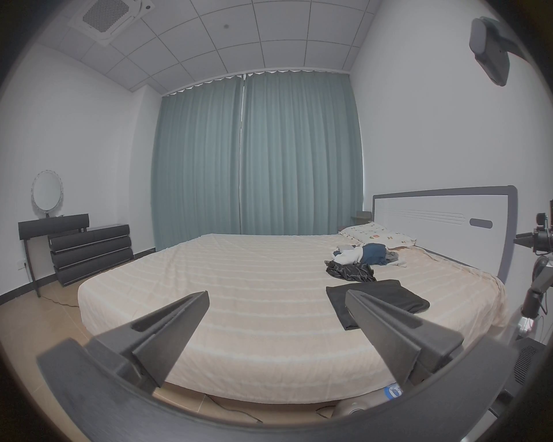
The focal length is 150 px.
Query: From this vantage point, how far off is the spot at x=180, y=159?
Result: The camera is 1.98 metres from the spot at x=180, y=159.
Query: Which is closest to the camera between the spot at x=284, y=334 and the spot at x=303, y=220?
Result: Pretty sure it's the spot at x=284, y=334.
Query: At what distance from the camera does the spot at x=204, y=168 appear?
Result: The depth is 1.97 metres.
Query: I want to know how far the spot at x=346, y=268 is from the spot at x=208, y=200.
Result: About 1.96 metres, straight-line.
Query: Which is the more faraway one, the spot at x=208, y=200 or the spot at x=346, y=268?
Result: The farther one is the spot at x=208, y=200.
Query: i need the depth for the spot at x=278, y=142
Result: 1.87 metres, roughly.
Query: Distance of the spot at x=303, y=220 relative to the spot at x=284, y=334?
Result: It comes to 1.71 metres.
